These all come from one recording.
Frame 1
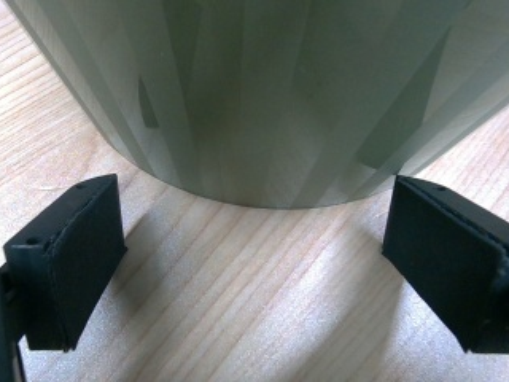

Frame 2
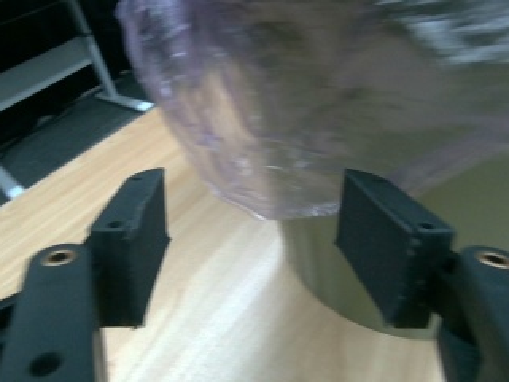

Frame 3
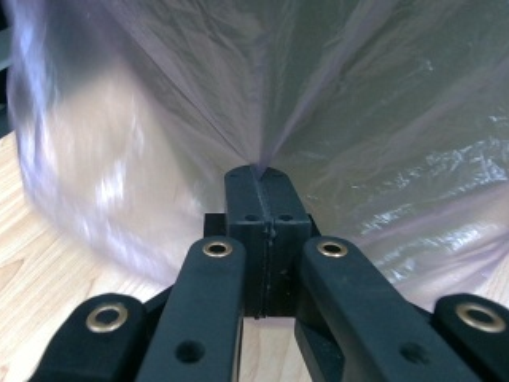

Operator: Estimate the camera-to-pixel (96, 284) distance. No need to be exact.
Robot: Approximately 21 cm.
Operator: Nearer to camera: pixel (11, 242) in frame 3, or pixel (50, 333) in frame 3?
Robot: Pixel (50, 333) in frame 3.
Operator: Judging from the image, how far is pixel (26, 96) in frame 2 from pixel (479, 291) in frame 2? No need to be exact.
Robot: Approximately 204 cm.
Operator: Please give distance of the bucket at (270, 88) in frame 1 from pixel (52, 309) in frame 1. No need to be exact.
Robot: Approximately 6 cm.
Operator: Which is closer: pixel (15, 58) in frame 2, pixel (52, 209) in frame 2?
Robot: Pixel (52, 209) in frame 2.
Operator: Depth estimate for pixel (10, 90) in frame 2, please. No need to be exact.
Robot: Approximately 157 cm.
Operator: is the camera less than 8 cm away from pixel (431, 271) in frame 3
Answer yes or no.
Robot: No.
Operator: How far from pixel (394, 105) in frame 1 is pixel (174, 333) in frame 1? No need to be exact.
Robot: Approximately 8 cm.
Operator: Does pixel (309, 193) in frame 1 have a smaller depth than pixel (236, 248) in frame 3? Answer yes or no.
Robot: No.
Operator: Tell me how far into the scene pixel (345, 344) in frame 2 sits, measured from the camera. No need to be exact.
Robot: Approximately 21 cm.
